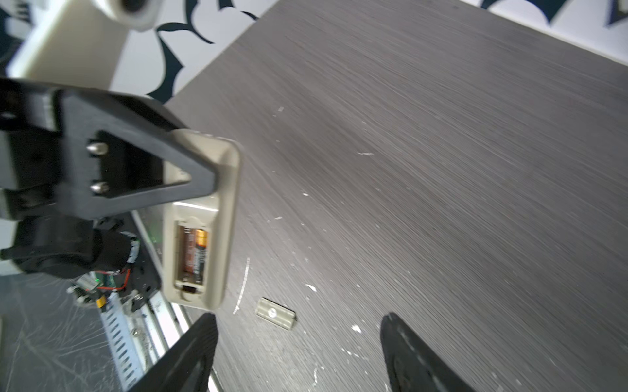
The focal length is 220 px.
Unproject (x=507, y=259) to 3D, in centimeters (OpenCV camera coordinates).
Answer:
(25.9, 7.1, 27.2)

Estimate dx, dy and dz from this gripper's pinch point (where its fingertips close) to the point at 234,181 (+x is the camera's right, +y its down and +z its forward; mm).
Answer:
(-43, -61, 52)

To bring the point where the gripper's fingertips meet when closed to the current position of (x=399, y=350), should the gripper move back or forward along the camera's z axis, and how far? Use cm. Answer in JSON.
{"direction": "back", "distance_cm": 1.7}

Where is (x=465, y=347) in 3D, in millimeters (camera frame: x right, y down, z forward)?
(194, 163, 255)

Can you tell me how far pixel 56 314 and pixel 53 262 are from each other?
8.47 inches

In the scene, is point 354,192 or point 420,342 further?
point 354,192

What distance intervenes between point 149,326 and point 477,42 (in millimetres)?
704

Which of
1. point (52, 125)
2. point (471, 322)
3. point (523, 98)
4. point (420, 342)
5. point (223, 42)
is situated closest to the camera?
point (420, 342)

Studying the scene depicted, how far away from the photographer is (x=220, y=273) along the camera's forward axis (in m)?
0.17

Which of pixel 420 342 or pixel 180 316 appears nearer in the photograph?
pixel 420 342

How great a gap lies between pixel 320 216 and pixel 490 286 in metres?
0.23

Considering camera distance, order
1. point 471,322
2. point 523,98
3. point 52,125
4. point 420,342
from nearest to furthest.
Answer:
point 420,342 → point 52,125 → point 471,322 → point 523,98

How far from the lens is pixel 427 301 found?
0.28 metres

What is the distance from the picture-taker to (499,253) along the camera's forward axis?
0.906ft

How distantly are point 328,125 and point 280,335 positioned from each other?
324 millimetres

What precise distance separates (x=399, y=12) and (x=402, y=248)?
17.20 inches

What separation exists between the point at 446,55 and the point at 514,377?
17.37 inches

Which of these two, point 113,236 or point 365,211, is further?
point 113,236

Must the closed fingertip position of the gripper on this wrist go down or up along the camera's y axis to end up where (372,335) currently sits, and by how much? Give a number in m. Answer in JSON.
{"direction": "down", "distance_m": 0.113}

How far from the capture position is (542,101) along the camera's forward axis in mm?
321

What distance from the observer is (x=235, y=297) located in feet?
1.11

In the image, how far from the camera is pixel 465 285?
27.4 centimetres

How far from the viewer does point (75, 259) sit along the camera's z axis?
0.30m

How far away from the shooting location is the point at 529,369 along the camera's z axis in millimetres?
238

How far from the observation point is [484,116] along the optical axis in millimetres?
334

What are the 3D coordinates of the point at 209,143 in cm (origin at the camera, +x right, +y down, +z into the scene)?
(-5.6, -3.2, 13.7)

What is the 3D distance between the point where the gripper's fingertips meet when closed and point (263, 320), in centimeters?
25.6
